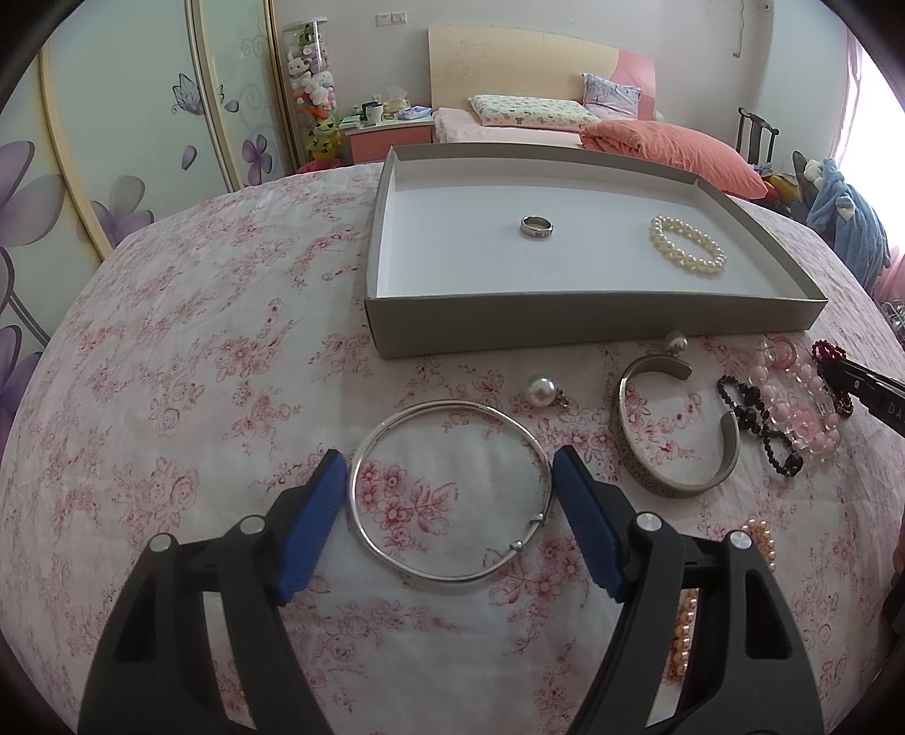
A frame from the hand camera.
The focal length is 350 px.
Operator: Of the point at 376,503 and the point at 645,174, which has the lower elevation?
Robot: the point at 376,503
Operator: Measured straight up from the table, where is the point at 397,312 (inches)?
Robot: 1.2 in
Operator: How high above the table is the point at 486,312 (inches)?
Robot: 1.1 in
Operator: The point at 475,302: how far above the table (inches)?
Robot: 1.3 in
